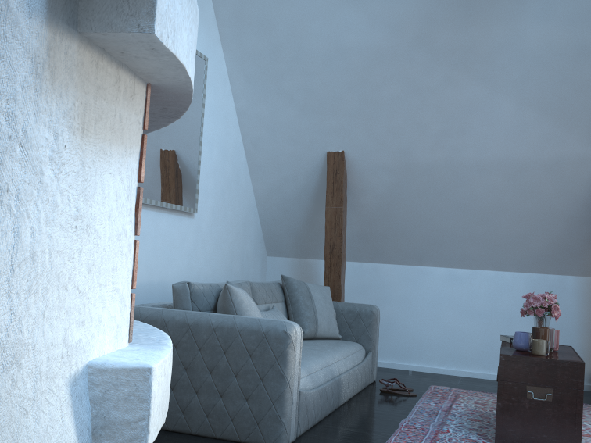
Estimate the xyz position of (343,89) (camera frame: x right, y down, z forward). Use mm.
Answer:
(378, -1043, 5511)

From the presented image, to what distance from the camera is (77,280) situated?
151cm

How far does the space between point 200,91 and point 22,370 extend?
4.08 m

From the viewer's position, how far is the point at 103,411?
5.08 feet

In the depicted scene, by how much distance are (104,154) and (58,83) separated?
0.25 m

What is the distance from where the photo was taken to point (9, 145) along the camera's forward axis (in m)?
1.27

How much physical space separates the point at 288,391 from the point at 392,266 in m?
3.24

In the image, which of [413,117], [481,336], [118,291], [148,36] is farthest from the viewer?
[481,336]

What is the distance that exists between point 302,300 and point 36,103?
3983mm

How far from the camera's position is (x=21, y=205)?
130cm

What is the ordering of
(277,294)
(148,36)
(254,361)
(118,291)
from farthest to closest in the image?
1. (277,294)
2. (254,361)
3. (118,291)
4. (148,36)

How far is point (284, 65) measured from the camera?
217 inches

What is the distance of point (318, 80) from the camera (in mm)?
5518

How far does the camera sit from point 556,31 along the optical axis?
15.8ft

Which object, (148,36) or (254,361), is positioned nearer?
(148,36)

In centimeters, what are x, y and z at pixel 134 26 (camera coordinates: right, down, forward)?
(-34, -41, 145)

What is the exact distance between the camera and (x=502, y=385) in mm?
3776

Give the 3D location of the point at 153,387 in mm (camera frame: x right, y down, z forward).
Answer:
(-325, 380, 1570)

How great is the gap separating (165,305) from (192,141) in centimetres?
151

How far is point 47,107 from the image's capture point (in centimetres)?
137

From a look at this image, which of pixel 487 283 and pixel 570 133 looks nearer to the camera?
pixel 570 133

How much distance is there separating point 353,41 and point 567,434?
309cm

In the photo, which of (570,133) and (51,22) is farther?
(570,133)
